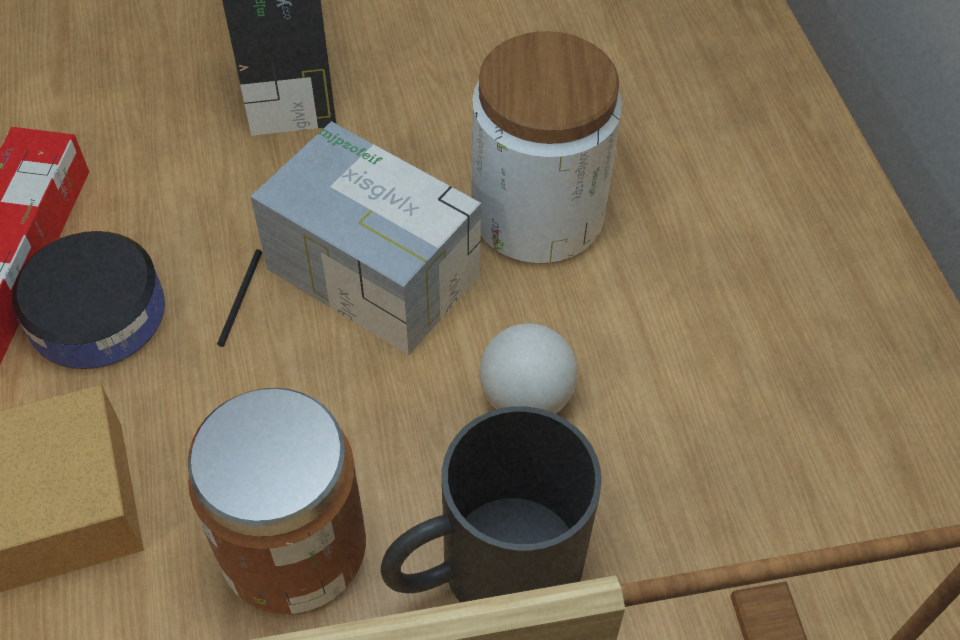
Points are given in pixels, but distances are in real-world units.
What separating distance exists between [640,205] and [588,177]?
4.04 inches

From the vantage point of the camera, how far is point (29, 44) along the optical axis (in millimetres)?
858

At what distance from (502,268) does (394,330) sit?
9.4 cm

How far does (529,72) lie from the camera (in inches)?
26.30

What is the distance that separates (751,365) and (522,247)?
16.0 cm

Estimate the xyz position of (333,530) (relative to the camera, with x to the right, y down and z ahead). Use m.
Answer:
(-0.071, 0.101, 0.553)

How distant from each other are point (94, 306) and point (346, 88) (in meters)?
0.259

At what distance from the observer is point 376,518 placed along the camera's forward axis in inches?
25.32

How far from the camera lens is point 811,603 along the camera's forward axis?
0.618m

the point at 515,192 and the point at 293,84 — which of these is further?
the point at 293,84

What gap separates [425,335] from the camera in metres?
0.711

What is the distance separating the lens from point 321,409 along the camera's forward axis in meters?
0.555

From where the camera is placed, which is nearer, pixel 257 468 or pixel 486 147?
pixel 257 468

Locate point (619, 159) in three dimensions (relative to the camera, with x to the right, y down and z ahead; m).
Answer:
(0.097, -0.112, 0.800)

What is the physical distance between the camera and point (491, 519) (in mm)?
639

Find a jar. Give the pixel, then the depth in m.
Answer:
(278, 499), 0.528 m

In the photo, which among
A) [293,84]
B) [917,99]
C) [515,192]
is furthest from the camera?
[917,99]

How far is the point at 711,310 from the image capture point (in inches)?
28.63
